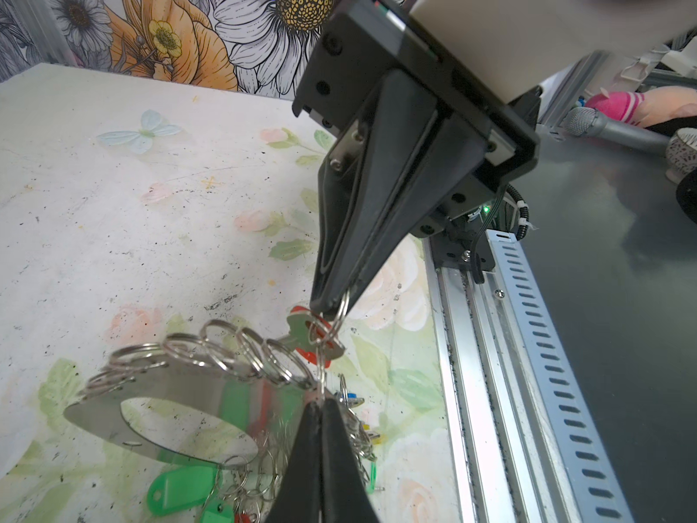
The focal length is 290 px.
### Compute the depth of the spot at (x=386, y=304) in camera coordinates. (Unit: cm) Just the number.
31

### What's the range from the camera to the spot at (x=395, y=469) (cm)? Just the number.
23

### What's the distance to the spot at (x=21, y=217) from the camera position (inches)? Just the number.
12

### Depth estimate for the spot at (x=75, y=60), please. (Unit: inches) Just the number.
22

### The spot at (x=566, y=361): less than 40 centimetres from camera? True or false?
True

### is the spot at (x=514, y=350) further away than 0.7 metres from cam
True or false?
False

